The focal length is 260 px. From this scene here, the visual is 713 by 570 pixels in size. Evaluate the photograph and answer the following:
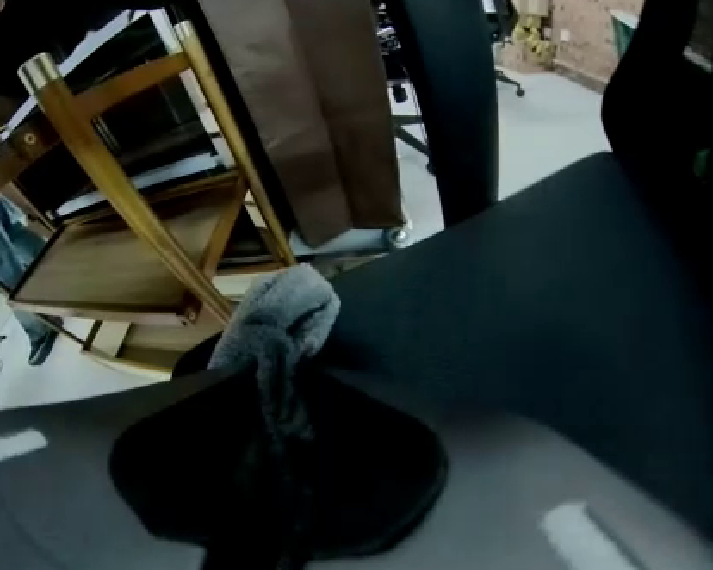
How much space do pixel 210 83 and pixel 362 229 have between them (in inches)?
18.90

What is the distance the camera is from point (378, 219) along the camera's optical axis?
2.027ft

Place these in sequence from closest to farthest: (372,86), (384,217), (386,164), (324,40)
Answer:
(324,40) → (372,86) → (386,164) → (384,217)

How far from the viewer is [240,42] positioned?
25.6 cm

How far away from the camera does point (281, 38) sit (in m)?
0.28

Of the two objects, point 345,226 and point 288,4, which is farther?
point 345,226

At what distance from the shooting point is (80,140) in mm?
106

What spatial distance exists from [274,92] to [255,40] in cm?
9.2

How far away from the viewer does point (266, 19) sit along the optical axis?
0.25 metres

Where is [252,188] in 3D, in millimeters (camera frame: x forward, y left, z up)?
(399, 176, 165)

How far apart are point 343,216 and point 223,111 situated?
1.246 ft

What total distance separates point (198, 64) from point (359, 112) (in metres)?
0.28

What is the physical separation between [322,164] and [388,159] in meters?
0.13

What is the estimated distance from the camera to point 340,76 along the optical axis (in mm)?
349

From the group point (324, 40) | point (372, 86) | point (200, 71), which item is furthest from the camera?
point (372, 86)

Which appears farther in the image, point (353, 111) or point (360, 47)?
point (353, 111)

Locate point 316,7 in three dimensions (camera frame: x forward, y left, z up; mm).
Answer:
(252, 33, 405)

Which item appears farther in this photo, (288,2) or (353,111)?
(353,111)

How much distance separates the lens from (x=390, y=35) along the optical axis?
70.4 centimetres

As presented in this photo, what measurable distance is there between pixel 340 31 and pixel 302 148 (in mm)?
221

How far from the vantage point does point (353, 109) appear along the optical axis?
399 mm

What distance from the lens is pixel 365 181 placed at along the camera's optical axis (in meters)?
0.53

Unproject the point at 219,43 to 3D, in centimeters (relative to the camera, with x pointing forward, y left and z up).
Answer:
(24.2, 18.3, 35.3)
